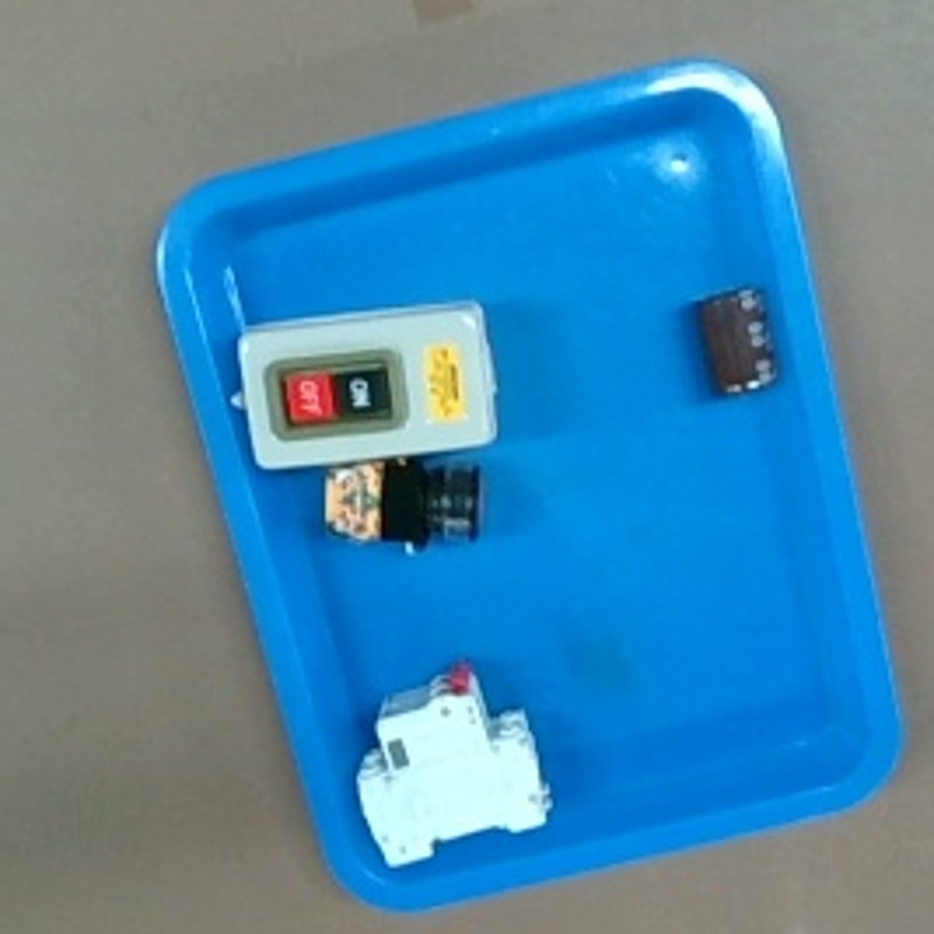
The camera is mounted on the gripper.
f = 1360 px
Hey, how wide's the blue tray?
=> 26.3 centimeters
how far away is the blue tray from the camera in this shot
=> 62.0 centimeters
